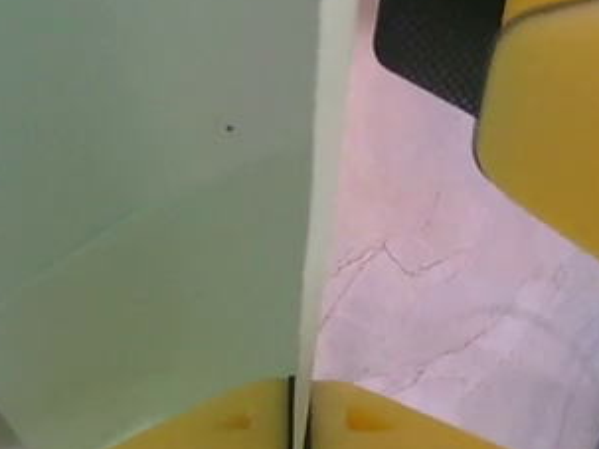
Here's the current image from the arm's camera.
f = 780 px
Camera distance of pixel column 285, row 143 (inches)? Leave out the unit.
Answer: 4.9
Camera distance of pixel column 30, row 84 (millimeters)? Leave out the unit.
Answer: 91
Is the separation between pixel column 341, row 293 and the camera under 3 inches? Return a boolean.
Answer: false
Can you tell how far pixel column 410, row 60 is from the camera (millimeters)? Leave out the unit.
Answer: 120
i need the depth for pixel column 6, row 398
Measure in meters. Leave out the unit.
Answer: 0.097
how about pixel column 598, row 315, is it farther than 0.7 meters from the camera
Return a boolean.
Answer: false
